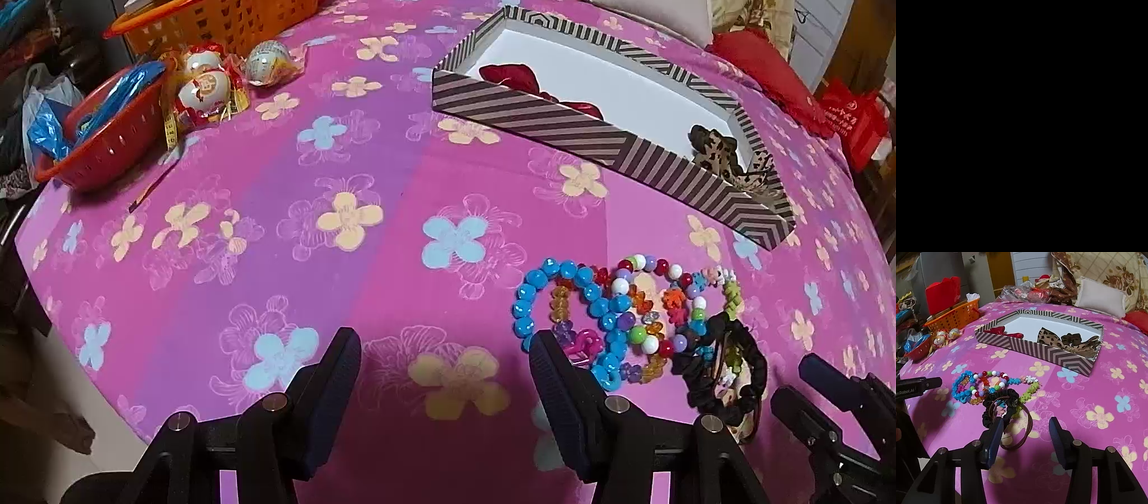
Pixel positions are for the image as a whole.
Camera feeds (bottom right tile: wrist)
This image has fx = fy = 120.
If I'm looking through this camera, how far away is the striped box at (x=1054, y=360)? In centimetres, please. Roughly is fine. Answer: 22 cm
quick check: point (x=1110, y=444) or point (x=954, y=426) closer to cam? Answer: point (x=1110, y=444)
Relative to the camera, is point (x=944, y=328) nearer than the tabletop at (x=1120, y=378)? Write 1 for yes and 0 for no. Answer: 0
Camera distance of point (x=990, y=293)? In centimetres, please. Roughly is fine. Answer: 125 cm
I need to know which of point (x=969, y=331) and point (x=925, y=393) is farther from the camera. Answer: point (x=969, y=331)
